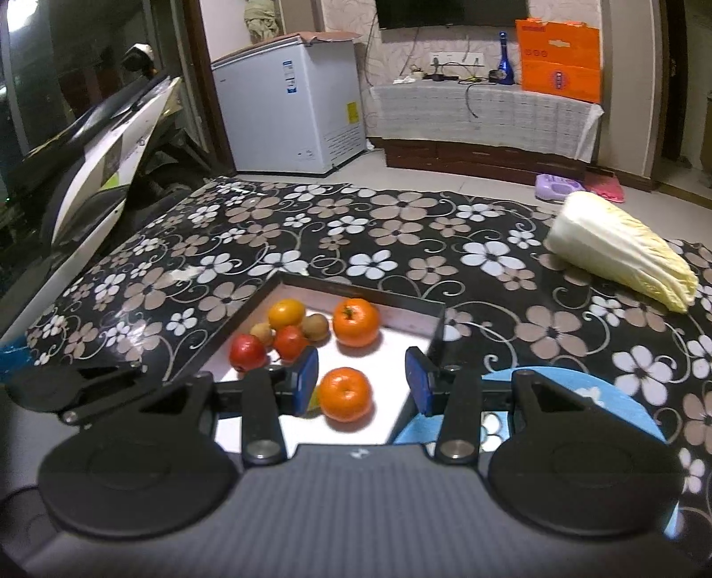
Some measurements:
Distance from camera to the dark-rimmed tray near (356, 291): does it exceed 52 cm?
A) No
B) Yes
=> A) No
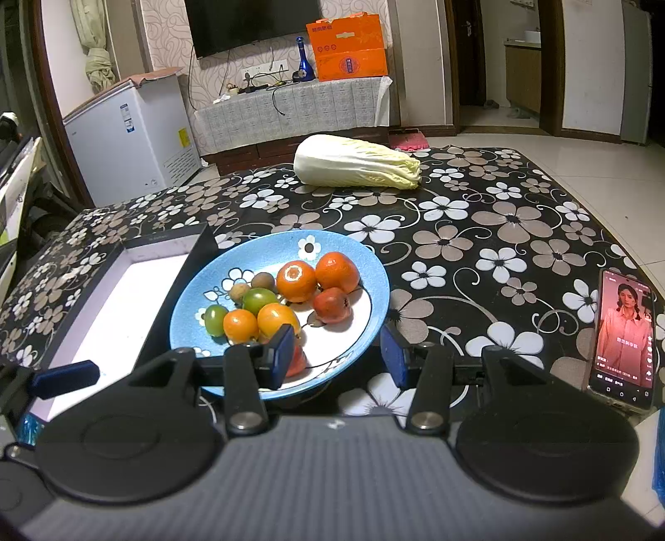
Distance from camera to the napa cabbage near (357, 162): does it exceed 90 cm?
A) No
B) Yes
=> A) No
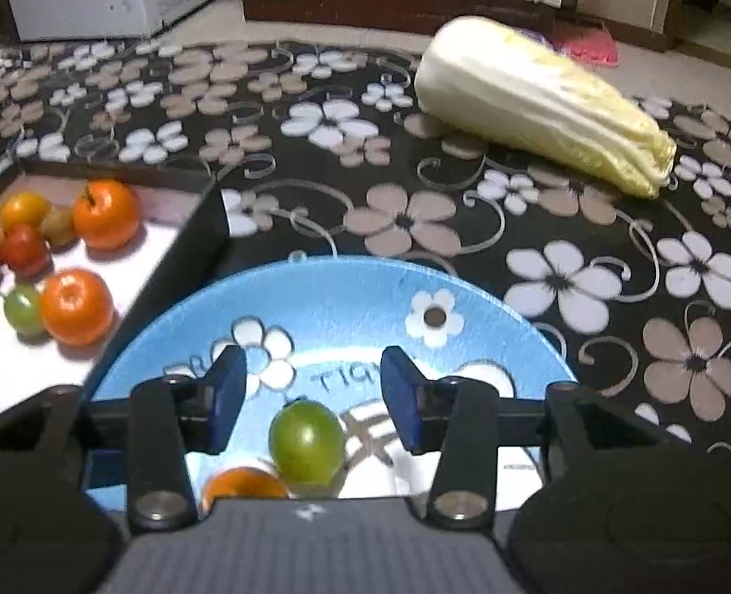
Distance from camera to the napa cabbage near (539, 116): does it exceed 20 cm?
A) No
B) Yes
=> B) Yes
